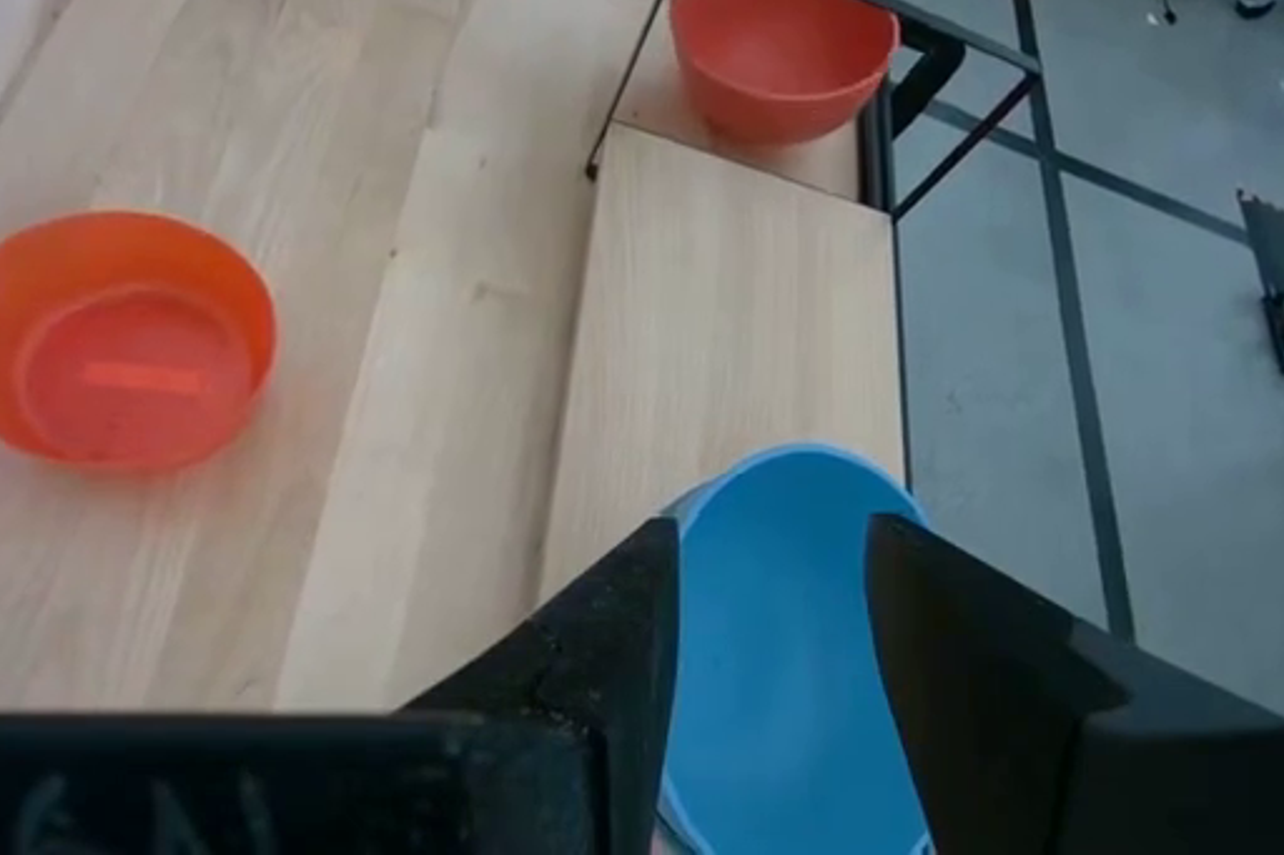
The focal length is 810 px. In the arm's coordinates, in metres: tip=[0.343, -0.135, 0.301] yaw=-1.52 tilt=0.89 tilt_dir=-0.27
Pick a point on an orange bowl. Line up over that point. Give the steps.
Orange bowl: pixel (104, 337)
Where the gripper would land: (462, 736)
Offset right in the image ≈ -0.186 m
Offset up in the image ≈ 0.164 m
Image right, in the arm's axes = (cos(yaw), sin(yaw)) = (cos(-1.52), sin(-1.52)) = (0.051, -0.999)
Image up, in the arm's axes = (-sin(yaw), cos(yaw)) = (0.999, 0.051)
Move = offset right × image right + offset up × image up = -0.186 × (0.051, -0.999) + 0.164 × (0.999, 0.051) = (0.154, 0.194) m
Target = tip + move = (0.343, -0.135) + (0.154, 0.194) = (0.497, 0.059) m
Distance to move = √(0.154² + 0.194²) = 0.248 m
Lined up to begin with (within 0.02 m)? 0.248 ≥ 0.02, so no
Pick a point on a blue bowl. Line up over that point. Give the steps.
Blue bowl: pixel (783, 755)
Where the gripper would land: (462, 736)
Offset right in the image ≈ 0.120 m
Offset up in the image ≈ -0.009 m
Image right, in the arm's axes = (cos(yaw), sin(yaw)) = (cos(-1.52), sin(-1.52)) = (0.051, -0.999)
Image up, in the arm's axes = (-sin(yaw), cos(yaw)) = (0.999, 0.051)
Move = offset right × image right + offset up × image up = 0.120 × (0.051, -0.999) + (-0.009) × (0.999, 0.051) = (-0.003, -0.120) m
Target = tip + move = (0.343, -0.135) + (-0.003, -0.120) = (0.340, -0.255) m
Distance to move = √((-0.003)² + (-0.120)²) = 0.120 m
Lined up to begin with (within 0.02 m)? 0.120 ≥ 0.02, so no
